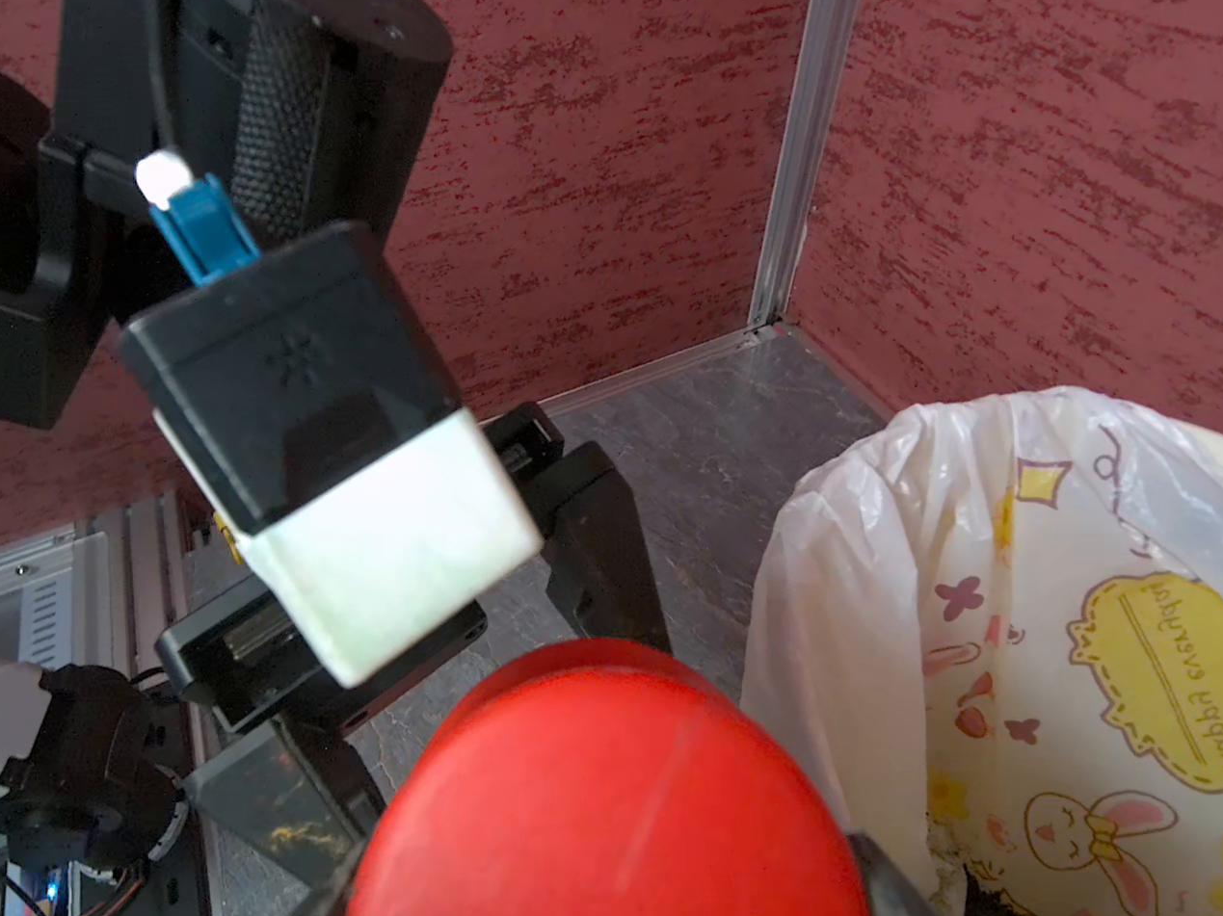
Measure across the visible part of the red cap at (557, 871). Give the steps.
Physical size ≈ 5.7 cm
Endpoints: (359, 873), (856, 870)
Apparent size = sqrt((856 - 359)^2 + (873 - 870)^2) = 497 px
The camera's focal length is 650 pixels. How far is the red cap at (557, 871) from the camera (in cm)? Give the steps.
Depth = focal length * physical size / apparent size = 650 * 5.7 / 497 = 7.5 cm
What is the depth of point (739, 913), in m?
0.072
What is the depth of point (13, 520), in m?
0.595
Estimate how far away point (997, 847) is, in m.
0.370
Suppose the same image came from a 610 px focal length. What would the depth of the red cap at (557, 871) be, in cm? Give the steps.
Depth = focal length * physical size / apparent size = 610 * 5.7 / 497 = 7.0 cm
